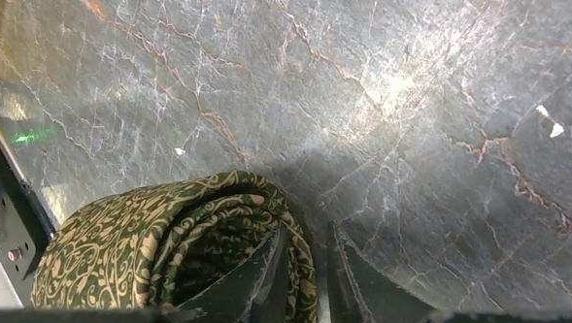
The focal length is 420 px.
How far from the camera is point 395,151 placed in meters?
0.130

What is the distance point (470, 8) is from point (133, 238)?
0.113 m

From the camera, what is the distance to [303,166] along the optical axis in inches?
6.09

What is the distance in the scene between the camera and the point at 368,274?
0.313 feet

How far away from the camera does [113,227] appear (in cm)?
13.5

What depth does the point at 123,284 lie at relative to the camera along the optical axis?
4.59 inches

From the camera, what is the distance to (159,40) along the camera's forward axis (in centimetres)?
19.2

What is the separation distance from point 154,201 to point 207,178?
0.060 feet

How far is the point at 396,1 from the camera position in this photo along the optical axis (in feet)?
0.400

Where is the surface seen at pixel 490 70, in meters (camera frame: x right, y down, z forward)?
(0.054, -0.024, 0.109)

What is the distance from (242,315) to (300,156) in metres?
0.089

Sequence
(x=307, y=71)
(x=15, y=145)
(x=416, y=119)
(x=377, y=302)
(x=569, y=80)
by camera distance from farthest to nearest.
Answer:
1. (x=15, y=145)
2. (x=307, y=71)
3. (x=416, y=119)
4. (x=569, y=80)
5. (x=377, y=302)

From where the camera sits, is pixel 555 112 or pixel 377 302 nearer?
pixel 377 302

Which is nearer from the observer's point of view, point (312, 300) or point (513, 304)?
point (513, 304)

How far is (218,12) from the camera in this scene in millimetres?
166

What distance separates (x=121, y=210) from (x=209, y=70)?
0.068 metres

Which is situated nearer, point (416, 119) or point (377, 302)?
point (377, 302)

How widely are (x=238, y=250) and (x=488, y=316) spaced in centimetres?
12.2

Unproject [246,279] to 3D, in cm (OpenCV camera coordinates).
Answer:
(-0.9, 2.7, 9.3)

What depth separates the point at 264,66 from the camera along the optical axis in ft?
0.516

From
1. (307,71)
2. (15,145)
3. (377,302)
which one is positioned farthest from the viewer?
(15,145)

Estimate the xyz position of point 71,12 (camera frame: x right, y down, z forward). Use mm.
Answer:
(-112, -78, 232)

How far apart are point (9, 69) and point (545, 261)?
33.1 cm
